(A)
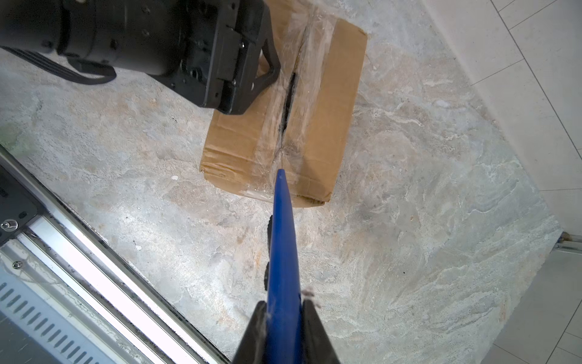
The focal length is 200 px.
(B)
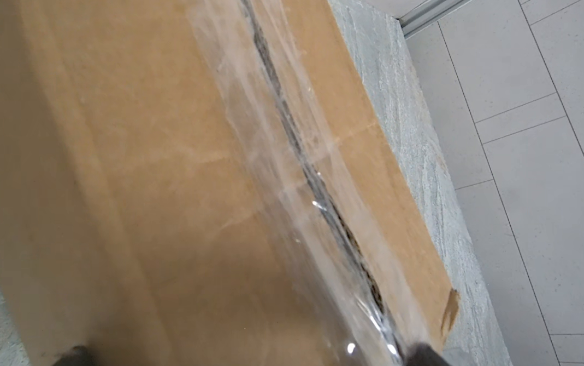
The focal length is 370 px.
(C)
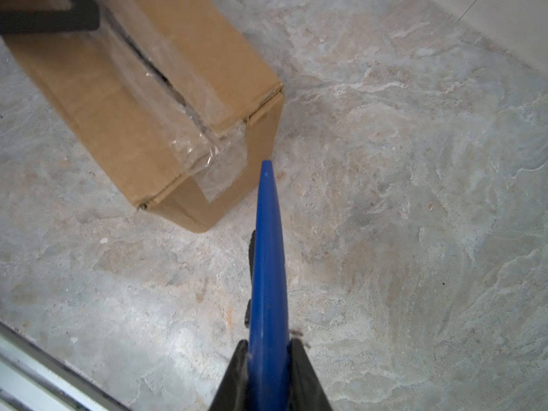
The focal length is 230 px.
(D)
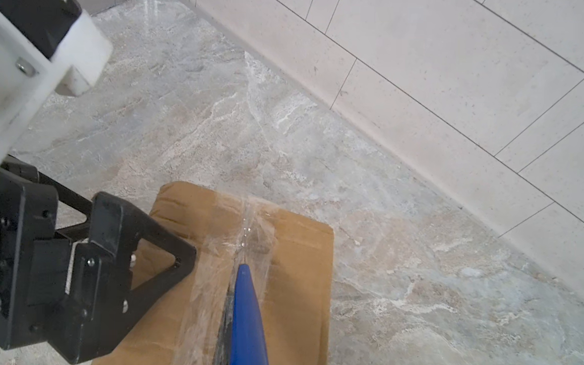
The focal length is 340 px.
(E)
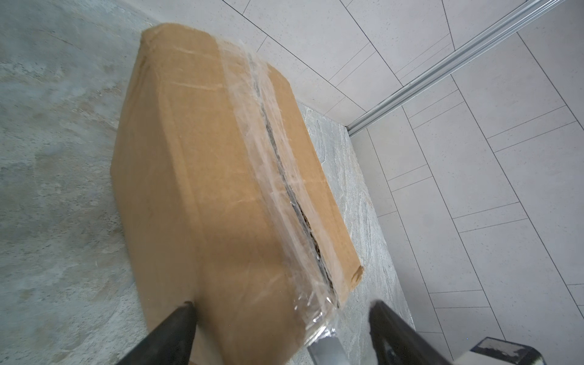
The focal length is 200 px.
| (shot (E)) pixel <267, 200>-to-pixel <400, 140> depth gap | 56 cm |
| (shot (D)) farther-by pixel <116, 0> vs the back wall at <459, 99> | 12 cm |
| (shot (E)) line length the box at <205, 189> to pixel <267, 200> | 3 cm |
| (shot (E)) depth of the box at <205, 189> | 10 cm |
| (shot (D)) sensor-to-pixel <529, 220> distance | 55 cm |
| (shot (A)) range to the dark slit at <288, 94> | 19 cm |
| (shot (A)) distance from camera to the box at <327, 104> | 20 cm |
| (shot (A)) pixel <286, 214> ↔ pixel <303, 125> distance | 12 cm |
